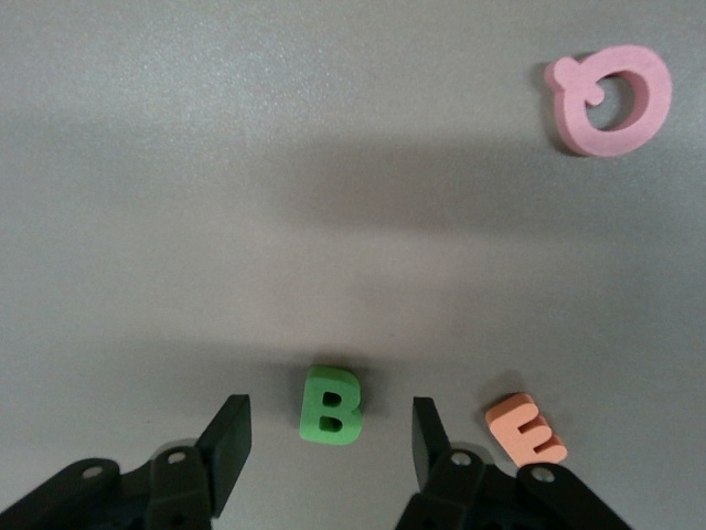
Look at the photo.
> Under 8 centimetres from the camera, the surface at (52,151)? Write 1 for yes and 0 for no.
0
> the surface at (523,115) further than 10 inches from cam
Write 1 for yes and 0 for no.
0
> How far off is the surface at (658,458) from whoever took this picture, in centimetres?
17.8 centimetres.
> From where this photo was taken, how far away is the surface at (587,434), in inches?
6.9 inches.
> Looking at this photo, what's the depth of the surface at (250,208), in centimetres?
15.6 centimetres.
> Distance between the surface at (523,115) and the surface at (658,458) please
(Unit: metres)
0.153 metres.
